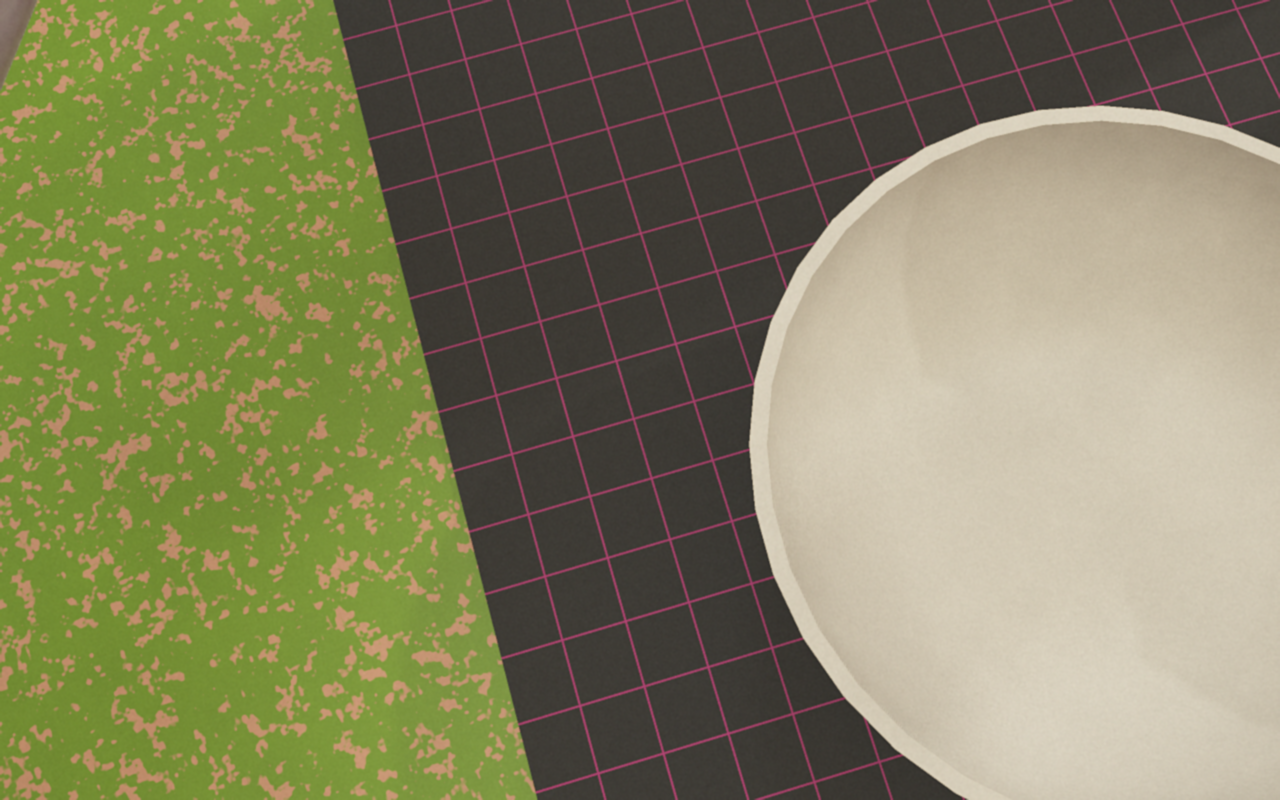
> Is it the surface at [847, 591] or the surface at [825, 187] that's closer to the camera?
The surface at [847, 591]
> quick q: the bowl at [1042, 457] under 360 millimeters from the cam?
Yep
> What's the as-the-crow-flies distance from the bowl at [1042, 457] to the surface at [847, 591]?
51 millimeters
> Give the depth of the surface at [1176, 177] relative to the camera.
223 millimeters
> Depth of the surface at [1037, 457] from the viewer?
232 millimeters
